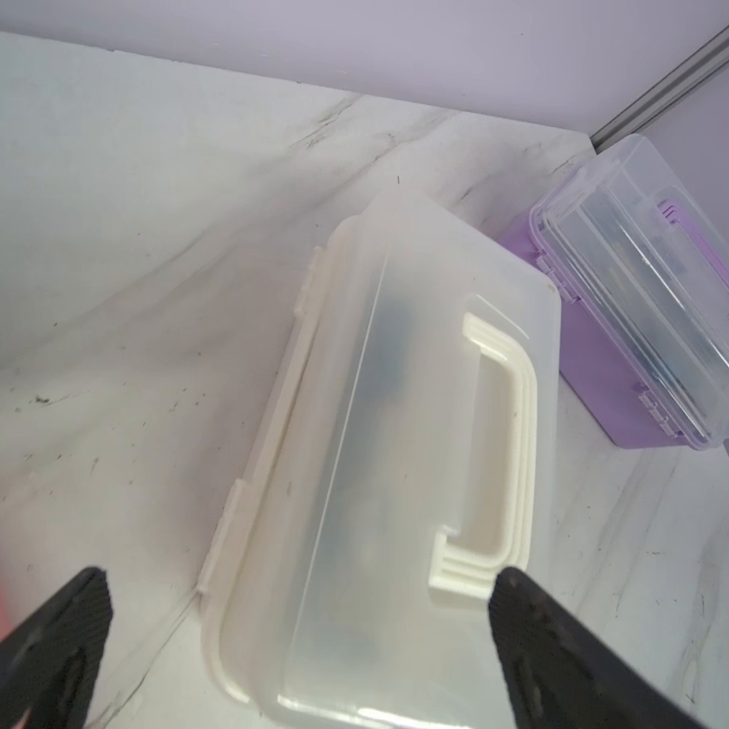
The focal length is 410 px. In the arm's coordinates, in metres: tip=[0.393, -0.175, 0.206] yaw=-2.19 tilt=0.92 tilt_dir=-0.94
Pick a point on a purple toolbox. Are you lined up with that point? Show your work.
Purple toolbox: pixel (649, 302)
Where the gripper would land, going straight down: (196, 558)
Error right in the image ≈ 0.366 m
Error up in the image ≈ 0.191 m
Image right, in the arm's axes = (cos(yaw), sin(yaw)) = (cos(-2.19), sin(-2.19)) = (-0.580, -0.814)
Image up, in the arm's axes = (-sin(yaw), cos(yaw)) = (0.814, -0.580)
Move = error right × image right + error up × image up = 0.366 × (-0.580, -0.814) + 0.191 × (0.814, -0.580) = (-0.057, -0.409) m
New position = tip + move = (0.393, -0.175) + (-0.057, -0.409) = (0.336, -0.584) m
Length of the move = √((-0.057)² + (-0.409)²) = 0.413 m
Lined up (within 0.02 m)? 0.413 ≥ 0.02, so no
